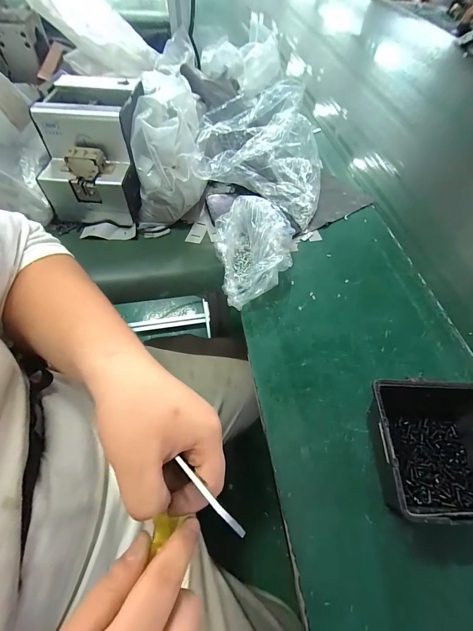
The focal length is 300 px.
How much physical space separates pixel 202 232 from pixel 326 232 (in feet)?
0.696

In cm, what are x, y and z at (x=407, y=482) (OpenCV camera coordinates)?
(16.8, 16.5, 29.6)

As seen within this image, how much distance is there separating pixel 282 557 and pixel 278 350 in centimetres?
75.4

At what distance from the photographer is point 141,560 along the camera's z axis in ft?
0.570

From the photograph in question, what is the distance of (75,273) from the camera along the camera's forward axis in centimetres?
30.2

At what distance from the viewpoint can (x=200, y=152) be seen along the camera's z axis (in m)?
0.452

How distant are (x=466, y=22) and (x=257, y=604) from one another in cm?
216.3

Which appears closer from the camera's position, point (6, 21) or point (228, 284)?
point (228, 284)

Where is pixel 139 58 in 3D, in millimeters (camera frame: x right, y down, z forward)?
(-187, -494, 578)

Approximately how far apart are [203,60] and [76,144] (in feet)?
1.489

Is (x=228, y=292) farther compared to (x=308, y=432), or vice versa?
(x=228, y=292)

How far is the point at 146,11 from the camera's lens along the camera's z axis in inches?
56.64

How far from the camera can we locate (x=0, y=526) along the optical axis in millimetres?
207

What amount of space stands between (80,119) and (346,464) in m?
0.547

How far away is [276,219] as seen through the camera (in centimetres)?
43.6

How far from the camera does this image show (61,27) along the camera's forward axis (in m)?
0.522

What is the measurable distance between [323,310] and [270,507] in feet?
2.438

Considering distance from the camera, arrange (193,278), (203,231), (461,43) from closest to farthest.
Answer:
1. (193,278)
2. (203,231)
3. (461,43)

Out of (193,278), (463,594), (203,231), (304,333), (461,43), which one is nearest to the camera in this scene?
(463,594)

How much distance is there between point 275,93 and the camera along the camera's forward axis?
1.520ft

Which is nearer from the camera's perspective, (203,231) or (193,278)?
(193,278)

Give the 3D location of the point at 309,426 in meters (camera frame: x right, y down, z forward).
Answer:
(0.080, 0.123, 0.332)

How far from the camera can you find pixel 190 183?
0.473 metres
